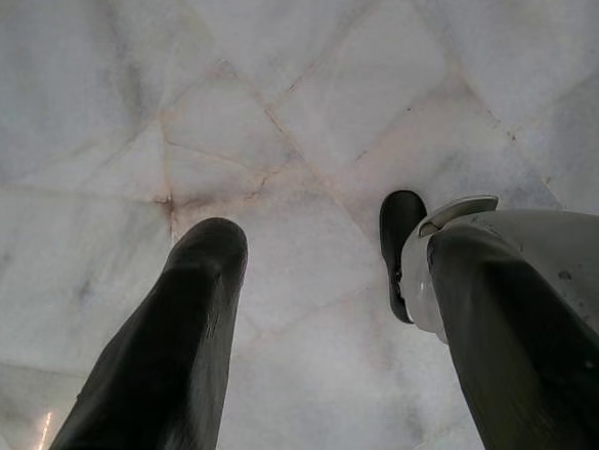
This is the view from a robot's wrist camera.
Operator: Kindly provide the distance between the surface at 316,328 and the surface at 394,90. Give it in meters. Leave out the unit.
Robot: 0.38
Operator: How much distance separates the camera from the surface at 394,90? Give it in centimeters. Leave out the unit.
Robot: 61
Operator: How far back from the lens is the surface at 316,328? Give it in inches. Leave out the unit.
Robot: 26
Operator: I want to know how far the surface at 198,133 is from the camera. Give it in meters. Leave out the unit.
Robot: 0.65
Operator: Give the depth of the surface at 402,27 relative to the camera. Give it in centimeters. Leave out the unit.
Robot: 60
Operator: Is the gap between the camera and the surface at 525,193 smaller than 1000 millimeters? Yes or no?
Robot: Yes
